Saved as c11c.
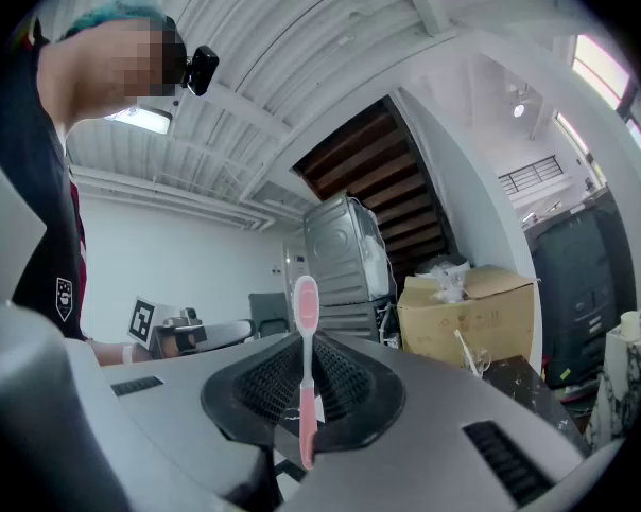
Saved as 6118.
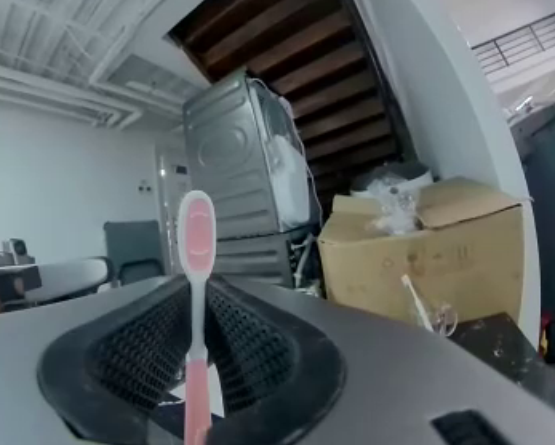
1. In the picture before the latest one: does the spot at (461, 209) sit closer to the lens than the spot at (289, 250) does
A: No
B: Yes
B
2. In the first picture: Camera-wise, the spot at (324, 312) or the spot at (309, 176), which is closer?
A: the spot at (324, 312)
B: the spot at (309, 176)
A
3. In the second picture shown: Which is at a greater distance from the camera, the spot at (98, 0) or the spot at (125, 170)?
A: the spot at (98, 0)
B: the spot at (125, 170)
B
